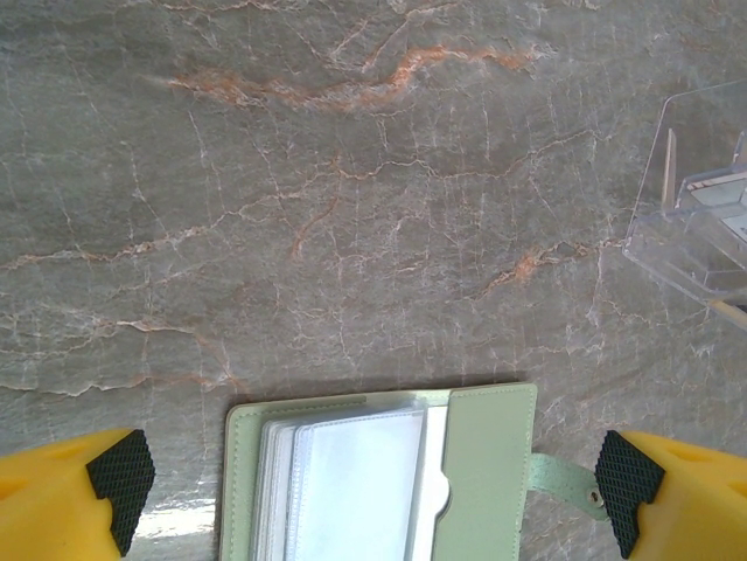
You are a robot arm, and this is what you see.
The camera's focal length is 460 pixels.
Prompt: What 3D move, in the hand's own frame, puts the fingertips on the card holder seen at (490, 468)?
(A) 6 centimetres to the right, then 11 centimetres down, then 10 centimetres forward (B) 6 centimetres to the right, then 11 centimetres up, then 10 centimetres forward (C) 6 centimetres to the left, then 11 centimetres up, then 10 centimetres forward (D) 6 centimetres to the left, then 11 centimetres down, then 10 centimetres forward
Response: A

